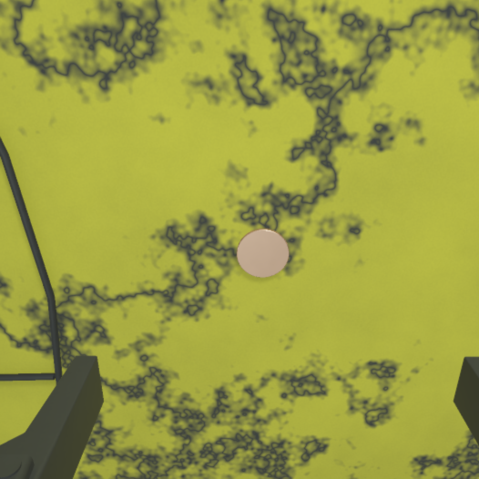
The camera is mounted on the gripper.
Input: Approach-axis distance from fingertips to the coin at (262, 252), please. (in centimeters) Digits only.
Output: 6.8
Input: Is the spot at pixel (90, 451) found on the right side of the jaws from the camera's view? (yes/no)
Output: no
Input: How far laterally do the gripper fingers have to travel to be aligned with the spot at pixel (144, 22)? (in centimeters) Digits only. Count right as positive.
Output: -4.4
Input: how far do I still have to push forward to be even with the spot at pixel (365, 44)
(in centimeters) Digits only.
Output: 7.2
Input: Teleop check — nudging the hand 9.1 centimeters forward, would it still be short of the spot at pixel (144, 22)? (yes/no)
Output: no
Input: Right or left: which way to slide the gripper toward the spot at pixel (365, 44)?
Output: right
